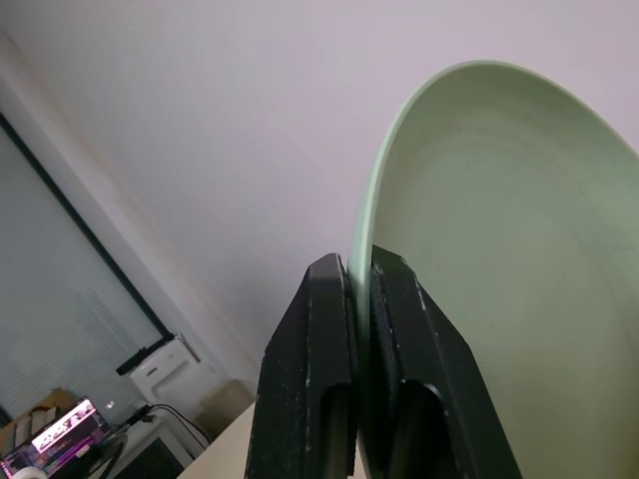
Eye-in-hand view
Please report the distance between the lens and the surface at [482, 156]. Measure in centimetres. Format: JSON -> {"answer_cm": 15}
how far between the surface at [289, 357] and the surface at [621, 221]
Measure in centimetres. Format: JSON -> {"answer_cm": 18}
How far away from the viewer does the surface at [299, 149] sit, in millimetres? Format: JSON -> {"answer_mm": 854}
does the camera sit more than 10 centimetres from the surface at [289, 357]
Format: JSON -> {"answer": false}
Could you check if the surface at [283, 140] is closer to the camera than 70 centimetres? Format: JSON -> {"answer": false}
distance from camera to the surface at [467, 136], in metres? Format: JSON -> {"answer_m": 0.14}
